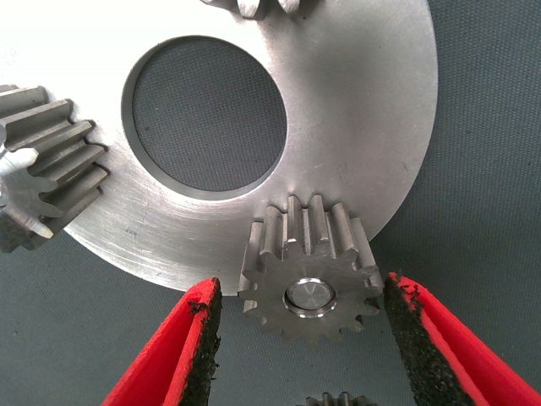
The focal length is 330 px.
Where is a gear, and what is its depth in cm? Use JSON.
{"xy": [310, 279], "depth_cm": 8.8}
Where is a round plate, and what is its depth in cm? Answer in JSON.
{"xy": [352, 65], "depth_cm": 8.9}
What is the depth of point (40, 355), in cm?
16.8
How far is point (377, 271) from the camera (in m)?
0.090
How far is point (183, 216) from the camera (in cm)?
11.5
